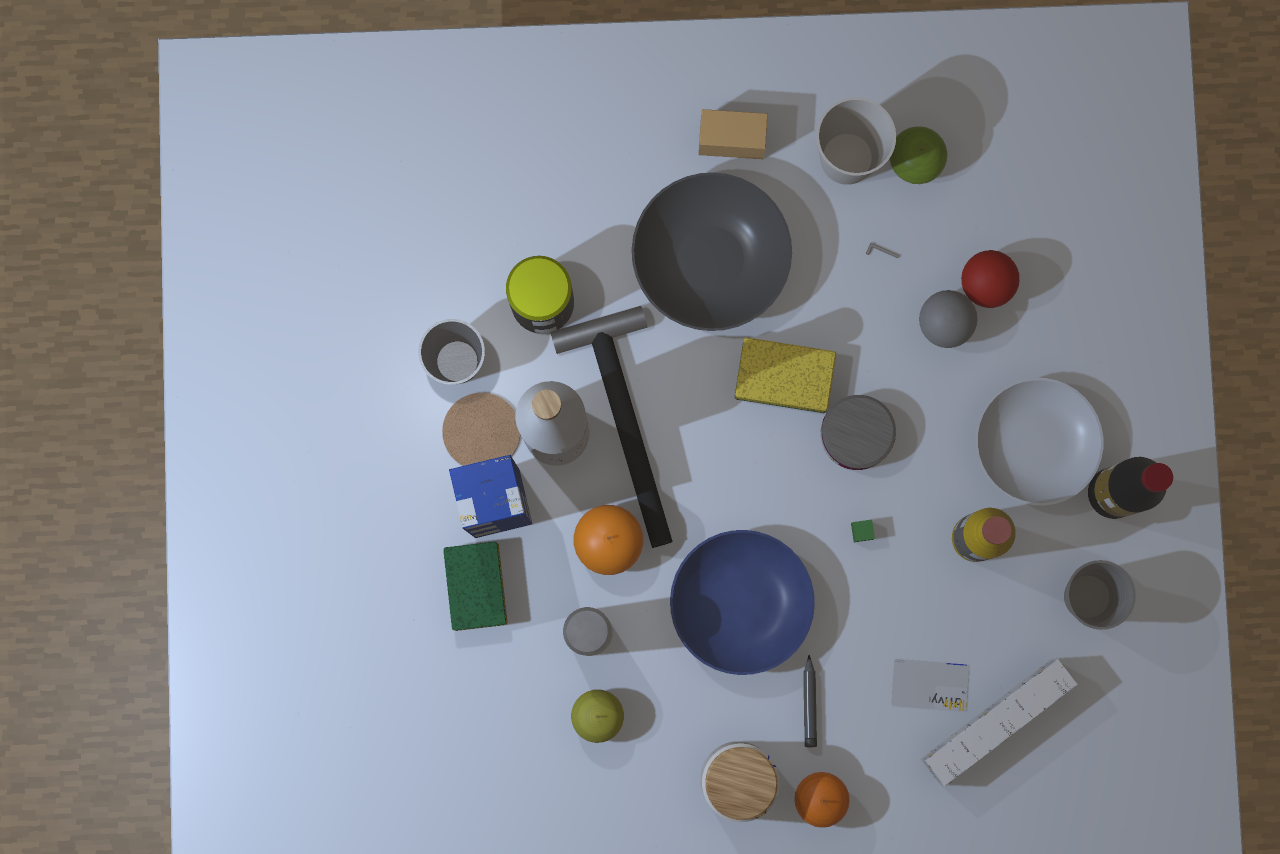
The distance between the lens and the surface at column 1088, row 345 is 2.65 metres.
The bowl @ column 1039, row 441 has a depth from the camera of 2.63 metres.
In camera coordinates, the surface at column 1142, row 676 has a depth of 2.61 metres.
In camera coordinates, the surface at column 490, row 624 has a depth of 2.58 metres.
